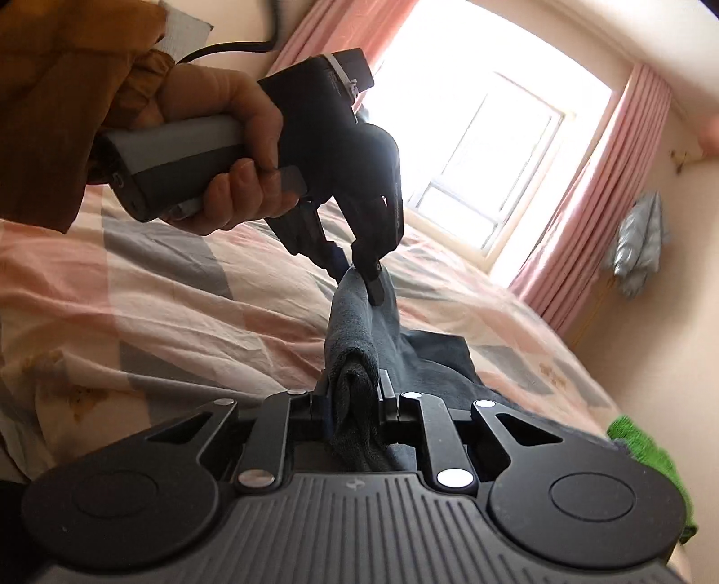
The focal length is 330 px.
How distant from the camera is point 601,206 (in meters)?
1.661

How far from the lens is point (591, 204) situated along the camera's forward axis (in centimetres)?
167.0

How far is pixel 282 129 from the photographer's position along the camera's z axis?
16.2 cm

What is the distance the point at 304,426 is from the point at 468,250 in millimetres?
2897

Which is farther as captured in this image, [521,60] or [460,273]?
[521,60]

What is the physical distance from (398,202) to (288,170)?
6.2 centimetres

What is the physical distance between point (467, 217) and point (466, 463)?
2997 mm

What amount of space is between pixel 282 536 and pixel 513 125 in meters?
3.236

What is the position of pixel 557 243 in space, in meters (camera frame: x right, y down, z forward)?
(1.211, -0.390, 1.779)

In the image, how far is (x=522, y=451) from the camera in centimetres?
6.3

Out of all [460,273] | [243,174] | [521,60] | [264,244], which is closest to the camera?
[243,174]

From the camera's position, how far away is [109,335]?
0.147 metres

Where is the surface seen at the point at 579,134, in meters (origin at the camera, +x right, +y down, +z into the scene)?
(1.721, -1.346, 1.953)

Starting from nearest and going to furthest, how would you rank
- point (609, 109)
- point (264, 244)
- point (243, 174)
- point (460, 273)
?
point (243, 174) < point (264, 244) < point (460, 273) < point (609, 109)

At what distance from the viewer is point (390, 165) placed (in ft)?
0.528

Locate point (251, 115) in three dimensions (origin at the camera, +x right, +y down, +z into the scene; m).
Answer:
(-0.055, -0.096, 0.143)

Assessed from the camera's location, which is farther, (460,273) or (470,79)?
(470,79)

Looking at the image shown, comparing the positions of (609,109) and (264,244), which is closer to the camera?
(264,244)

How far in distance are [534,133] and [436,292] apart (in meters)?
2.762

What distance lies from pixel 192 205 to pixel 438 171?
2.904 meters

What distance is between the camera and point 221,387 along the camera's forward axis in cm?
16.9

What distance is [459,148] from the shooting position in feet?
8.547

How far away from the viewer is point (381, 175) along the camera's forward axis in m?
0.165
